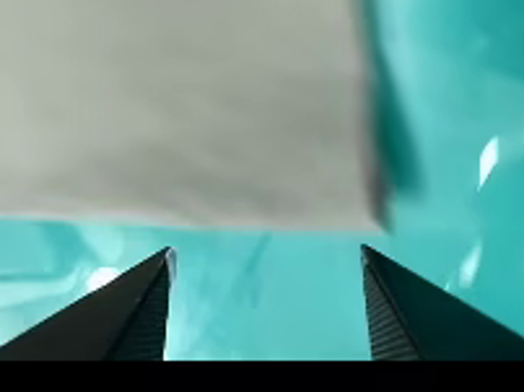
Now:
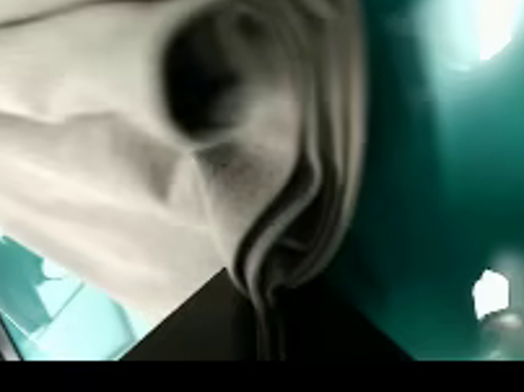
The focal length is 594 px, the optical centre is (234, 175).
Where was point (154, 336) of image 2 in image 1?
on the gripper
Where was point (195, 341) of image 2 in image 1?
on the gripper
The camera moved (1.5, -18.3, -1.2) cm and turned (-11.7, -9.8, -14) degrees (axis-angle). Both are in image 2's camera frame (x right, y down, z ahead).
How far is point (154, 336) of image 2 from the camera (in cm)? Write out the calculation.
Match in image 1: it moves with the camera, so can't triangulate
Depth ≈ 11.3 cm
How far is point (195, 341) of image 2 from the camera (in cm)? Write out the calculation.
Match in image 1: it moves with the camera, so can't triangulate
Depth ≈ 11.1 cm
